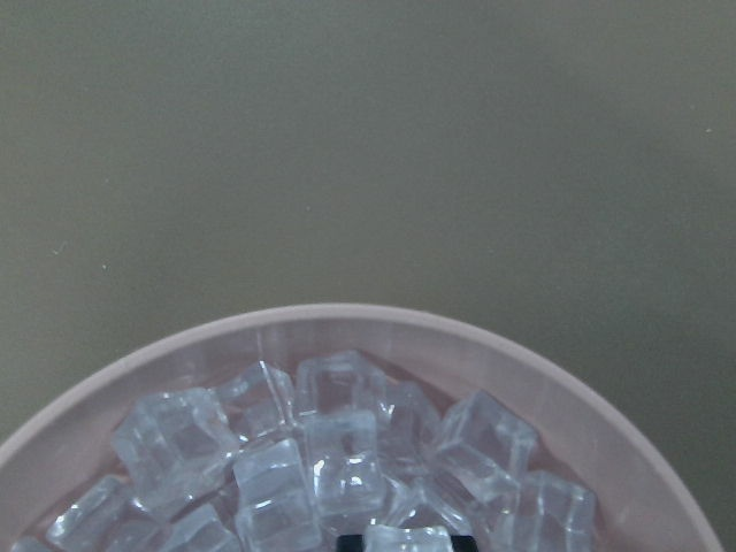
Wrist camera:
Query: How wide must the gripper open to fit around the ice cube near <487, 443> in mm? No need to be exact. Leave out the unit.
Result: 28
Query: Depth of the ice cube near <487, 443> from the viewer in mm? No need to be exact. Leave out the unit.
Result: 165
